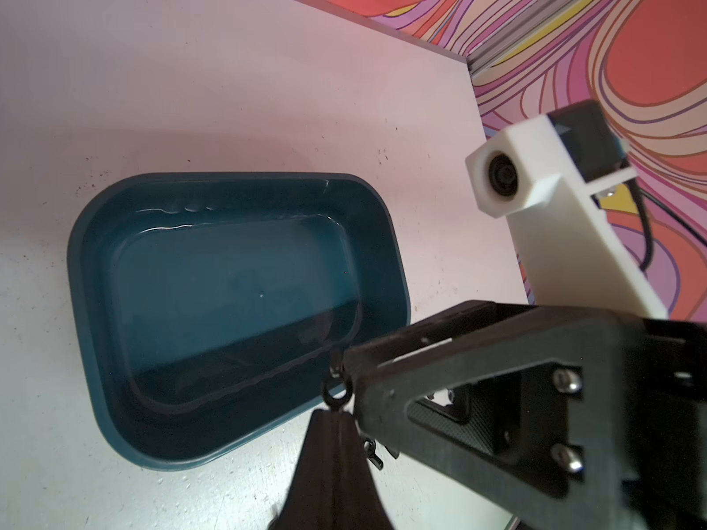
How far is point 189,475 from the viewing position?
0.697 feet

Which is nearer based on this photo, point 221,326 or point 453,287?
point 221,326

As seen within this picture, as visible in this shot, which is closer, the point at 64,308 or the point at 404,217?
the point at 64,308

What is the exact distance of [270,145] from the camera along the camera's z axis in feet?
0.970

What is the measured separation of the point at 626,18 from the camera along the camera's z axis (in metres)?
0.492

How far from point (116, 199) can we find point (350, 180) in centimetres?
17.2

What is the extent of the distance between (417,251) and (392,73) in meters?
0.256

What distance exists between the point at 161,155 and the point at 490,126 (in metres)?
0.652

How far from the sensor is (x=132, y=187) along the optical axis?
16.2 centimetres

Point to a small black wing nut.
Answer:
[337,393]

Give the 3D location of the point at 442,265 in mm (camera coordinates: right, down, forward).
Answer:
(128, 0, 444)

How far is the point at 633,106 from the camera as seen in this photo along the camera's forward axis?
1.669 ft

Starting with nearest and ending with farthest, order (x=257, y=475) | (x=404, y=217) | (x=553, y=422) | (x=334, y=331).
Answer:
(x=553, y=422) → (x=257, y=475) → (x=334, y=331) → (x=404, y=217)

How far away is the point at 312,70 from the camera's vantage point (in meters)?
0.348

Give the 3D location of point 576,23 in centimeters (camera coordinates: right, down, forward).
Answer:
(38.1, -39.0, 53.2)

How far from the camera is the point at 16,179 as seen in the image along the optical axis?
0.575 feet

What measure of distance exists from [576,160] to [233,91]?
0.286 meters

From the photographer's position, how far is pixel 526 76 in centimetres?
59.7
